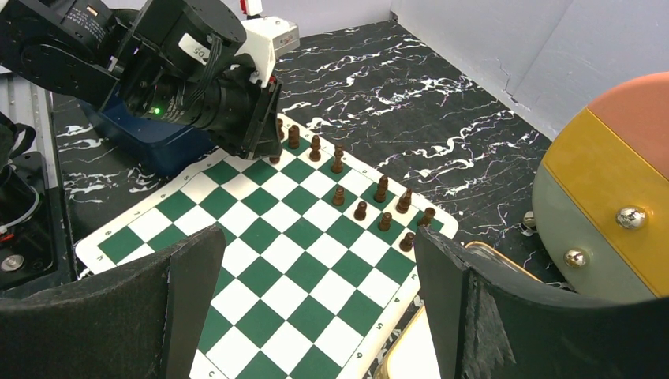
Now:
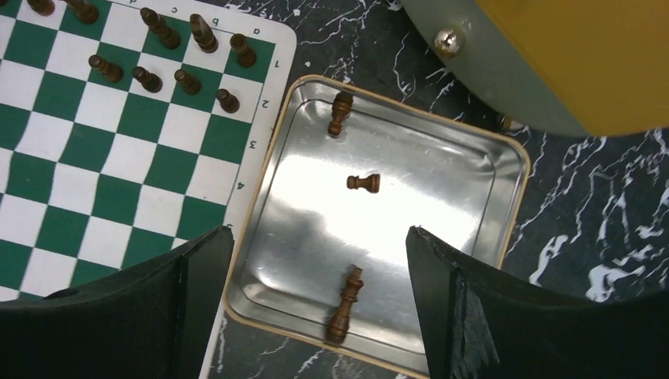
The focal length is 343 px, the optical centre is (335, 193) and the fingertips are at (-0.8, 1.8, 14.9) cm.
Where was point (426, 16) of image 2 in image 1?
[555, 242]
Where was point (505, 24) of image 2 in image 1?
[625, 254]
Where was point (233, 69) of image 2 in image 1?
[413, 227]
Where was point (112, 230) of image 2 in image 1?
[293, 291]
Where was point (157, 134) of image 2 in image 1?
[350, 244]
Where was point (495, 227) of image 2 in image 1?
out of view
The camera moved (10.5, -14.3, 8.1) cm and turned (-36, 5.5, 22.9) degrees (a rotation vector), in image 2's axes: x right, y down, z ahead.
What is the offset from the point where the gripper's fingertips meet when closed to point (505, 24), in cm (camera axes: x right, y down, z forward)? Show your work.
Same point in image 1: (625, 254)
Lens distortion: small
Corrected for the turn = (625, 254) rotated by (36, -5.5, -22.9) degrees = (579, -99)
Shift in y = -99 - 24 = -123 px
Pixels from centre = -99 - 193 = -292 px
Depth = (focal length · move down - pixels from centre · move ahead) / shift = (343 · (-14.3) - (-292) · 8.1) / (-123) = (-4904.9 - (-2365.2)) / (-123) = -2539.7 / (-123) = 20.6 cm
Right of the camera = (x - centre x) · depth / focal length = (505 - 335) · 20.6 / 343 = 10.2 cm
Down from the camera = (y - centre y) · depth / focal length = (24 - 193) · 20.6 / 343 = -10.1 cm
From the fingertips = (right, down, depth) - fingertips = (10.2, -10.1, 20.6) - (-0.8, 1.8, 14.9) = (11.0, -11.9, 5.7) cm
Between the fingers? no
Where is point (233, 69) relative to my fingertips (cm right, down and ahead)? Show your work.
Same point in image 1: (413, 227)
Lens distortion: small
Corrected for the turn = (413, 227) rotated by (36, -5.5, -22.9) degrees = (349, -34)
Shift in x = 349 - 233 = 116 px
Pixels from centre = 349 - 335 = 14 px
Depth = (focal length · move right - pixels from centre · move ahead) / shift = (343 · 10.5 - 14 · 8.1) / 116 = (3601.5 - 113.4) / 116 = 3488.1 / 116 = 30.1 cm
Right of the camera = (x - centre x) · depth / focal length = (233 - 335) · 30.1 / 343 = -9.0 cm
Down from the camera = (y - centre y) · depth / focal length = (69 - 193) · 30.1 / 343 = -10.9 cm
From the fingertips = (right, down, depth) - fingertips = (-9.0, -10.9, 30.1) - (-0.8, 1.8, 14.9) = (-8.2, -12.7, 15.2) cm
Between the fingers? no
